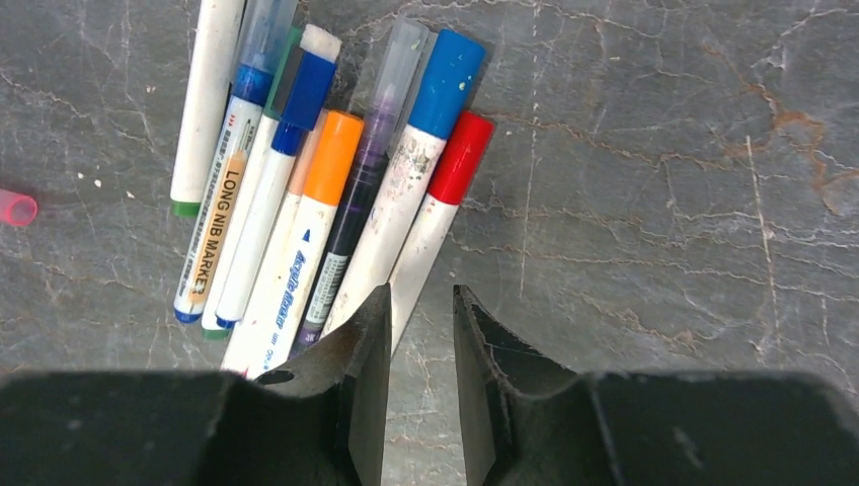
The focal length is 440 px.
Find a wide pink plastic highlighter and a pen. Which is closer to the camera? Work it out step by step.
Wide pink plastic highlighter: at (19, 208), depth ≈ 17.2 cm
Pen: at (457, 53), depth ≈ 13.4 cm
Comparison: 13.4 < 17.2
Closer to the camera: pen
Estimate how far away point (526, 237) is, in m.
0.161
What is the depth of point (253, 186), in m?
0.151
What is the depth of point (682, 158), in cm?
14.9
